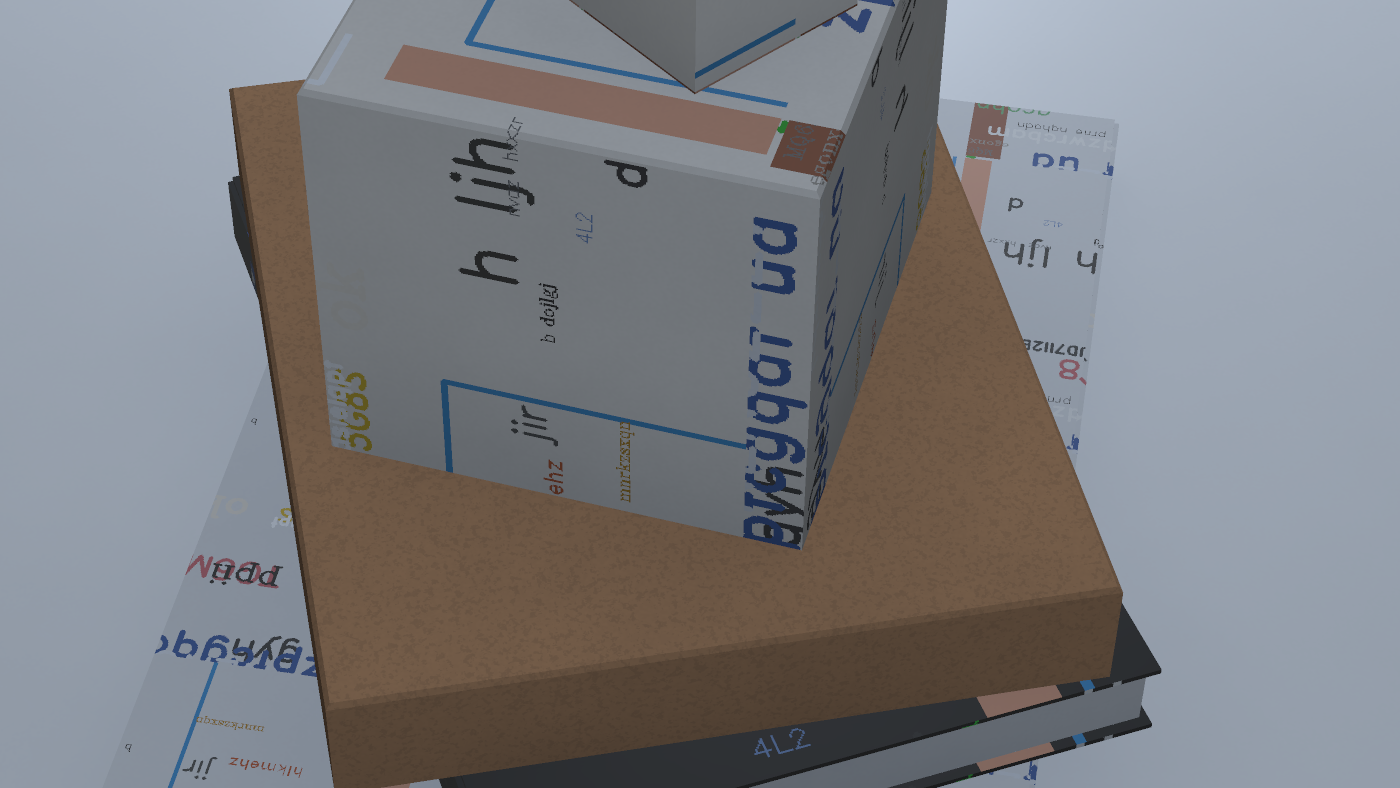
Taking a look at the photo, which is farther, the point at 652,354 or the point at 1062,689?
the point at 1062,689

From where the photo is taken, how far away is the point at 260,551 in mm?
569

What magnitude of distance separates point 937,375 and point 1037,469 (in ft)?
0.089

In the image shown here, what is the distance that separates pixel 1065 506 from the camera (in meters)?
0.527

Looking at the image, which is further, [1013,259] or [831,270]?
[1013,259]

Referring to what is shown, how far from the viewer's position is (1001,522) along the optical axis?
1.720ft

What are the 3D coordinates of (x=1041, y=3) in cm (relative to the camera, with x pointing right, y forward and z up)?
(7.6, 70.7, 8.7)

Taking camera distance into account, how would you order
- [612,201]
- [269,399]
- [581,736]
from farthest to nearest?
[269,399]
[581,736]
[612,201]

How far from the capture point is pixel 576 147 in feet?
1.547

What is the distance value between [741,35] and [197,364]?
7.29 inches

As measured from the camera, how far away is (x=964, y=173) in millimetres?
644

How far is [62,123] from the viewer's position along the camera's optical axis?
2.211 feet

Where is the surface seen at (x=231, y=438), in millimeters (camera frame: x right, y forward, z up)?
(-90, 609, -9)

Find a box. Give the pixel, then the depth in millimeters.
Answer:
(612,250), 483 millimeters

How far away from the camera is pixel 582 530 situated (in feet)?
1.712

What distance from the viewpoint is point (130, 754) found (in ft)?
1.759

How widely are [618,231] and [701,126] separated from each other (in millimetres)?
21

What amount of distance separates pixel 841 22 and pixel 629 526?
3.59 inches
